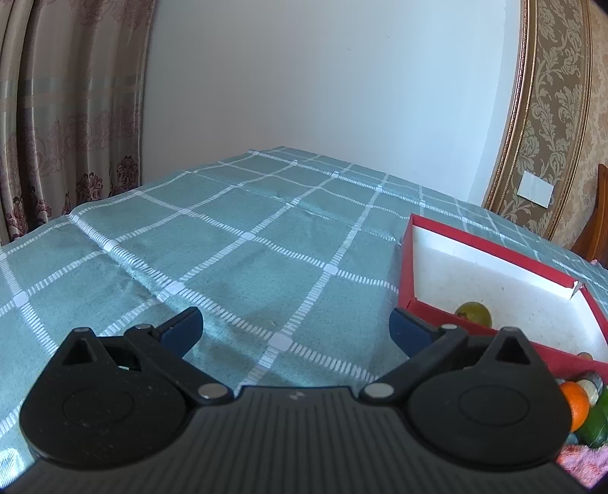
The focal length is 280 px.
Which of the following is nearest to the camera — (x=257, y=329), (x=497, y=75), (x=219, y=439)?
(x=219, y=439)

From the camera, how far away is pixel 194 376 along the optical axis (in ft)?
0.21

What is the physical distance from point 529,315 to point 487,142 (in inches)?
29.79

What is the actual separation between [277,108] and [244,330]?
792 mm

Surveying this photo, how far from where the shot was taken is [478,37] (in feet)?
1.96

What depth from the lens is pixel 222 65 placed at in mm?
765

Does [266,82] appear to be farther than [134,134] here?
No

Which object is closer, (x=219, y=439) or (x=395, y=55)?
(x=219, y=439)

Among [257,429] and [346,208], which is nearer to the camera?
[257,429]

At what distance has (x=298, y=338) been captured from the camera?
18.2cm

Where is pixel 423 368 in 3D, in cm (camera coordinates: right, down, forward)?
(3.6, 3.6, 6.8)

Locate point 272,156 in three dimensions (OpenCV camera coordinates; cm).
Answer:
(-5.3, -18.8, 61.3)

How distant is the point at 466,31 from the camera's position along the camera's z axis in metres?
0.60

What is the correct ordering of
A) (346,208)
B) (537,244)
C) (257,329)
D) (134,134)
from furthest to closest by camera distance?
1. (134,134)
2. (537,244)
3. (346,208)
4. (257,329)

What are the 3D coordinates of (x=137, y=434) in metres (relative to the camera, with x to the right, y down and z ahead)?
(-0.032, 0.039, 0.040)

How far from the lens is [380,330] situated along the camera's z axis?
19.8 centimetres

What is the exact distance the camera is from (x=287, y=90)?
0.79 metres

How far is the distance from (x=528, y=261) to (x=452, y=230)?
0.429 feet

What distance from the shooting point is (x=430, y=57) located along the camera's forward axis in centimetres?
67.3

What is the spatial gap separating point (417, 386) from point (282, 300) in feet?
0.51

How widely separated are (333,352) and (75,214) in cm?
31.3

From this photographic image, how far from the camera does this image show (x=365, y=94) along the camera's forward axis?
764 mm

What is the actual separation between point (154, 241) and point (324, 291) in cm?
16.4
